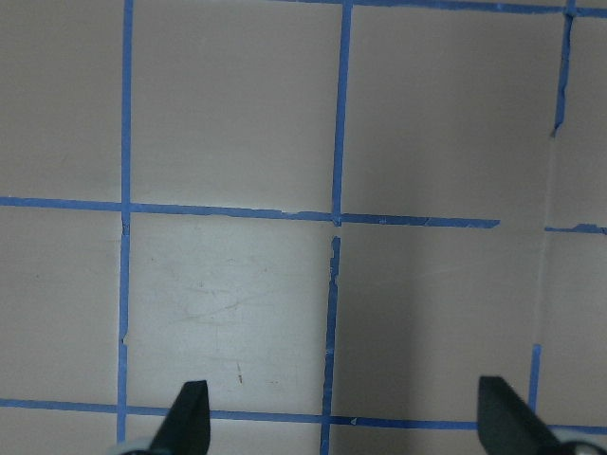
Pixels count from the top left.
1. Estimate the distance between the camera and the spot at x=82, y=320. Give it in centimeters.
51.1 cm.
2. Let me know the depth of the spot at x=524, y=63. Give it in centimeters.
48.8 cm.
3. Please tell me the depth of the spot at x=542, y=259 as seen from the camera. Give it in centimeters.
50.5 cm.
4. In this photo, does the spot at x=222, y=38 lie less than 100 cm from the point the shot was taken from? Reply YES or NO.
YES.
5. So how far is the spot at x=380, y=162 from the spot at x=542, y=259? Give it in centimeters.
21.8 cm.
